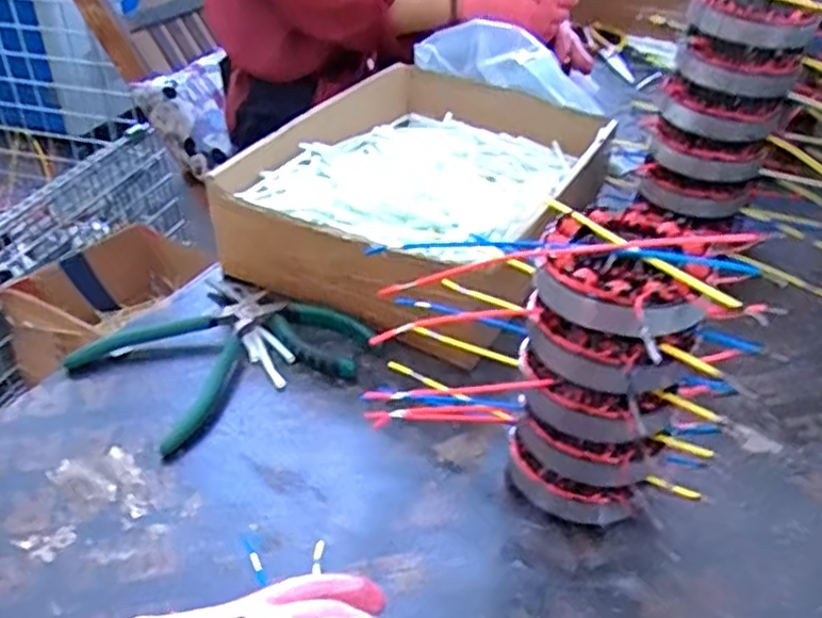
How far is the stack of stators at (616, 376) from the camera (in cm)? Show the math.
Opposite edges: (618, 259), (583, 524)
Real span ≈ 14.7 cm
Apparent span = √((618 - 583)² + (524 - 259)²) = 267 px
Focal length ≈ 750 px
Distance from the camera = focal length × real span / apparent span = 750 × 14.7 / 267 = 41.3 cm
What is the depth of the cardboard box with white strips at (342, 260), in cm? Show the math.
Opposite edges: (204, 180), (605, 180)
Real span ≈ 36.1 cm
Apparent span = 605 - 204 = 401 px
Distance from the camera = focal length × real span / apparent span = 750 × 36.1 / 401 = 67.5 cm
